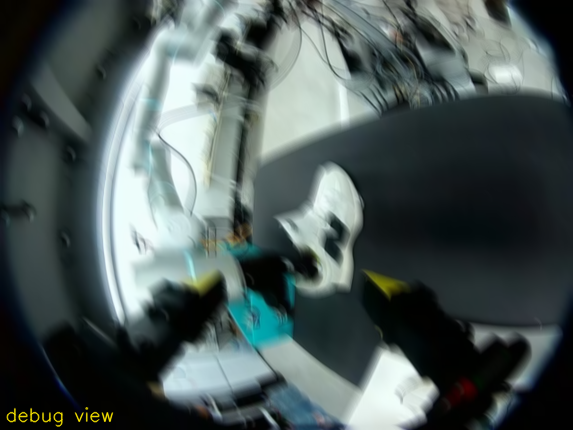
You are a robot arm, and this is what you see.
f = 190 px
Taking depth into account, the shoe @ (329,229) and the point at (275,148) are 219.7 centimeters apart.
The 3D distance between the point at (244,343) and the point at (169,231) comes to 329.1 centimeters.
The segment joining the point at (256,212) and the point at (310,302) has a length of 48.9 centimeters.
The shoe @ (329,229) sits 38.1 centimeters from the camera.
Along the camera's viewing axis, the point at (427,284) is 25.1 centimeters out.
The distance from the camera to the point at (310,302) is 51.8 centimeters.
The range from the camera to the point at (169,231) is 28.1 centimeters.
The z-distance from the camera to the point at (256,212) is 86.6 centimeters.
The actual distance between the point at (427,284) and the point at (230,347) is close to 353.8 centimeters.
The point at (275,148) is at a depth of 238.3 centimeters.
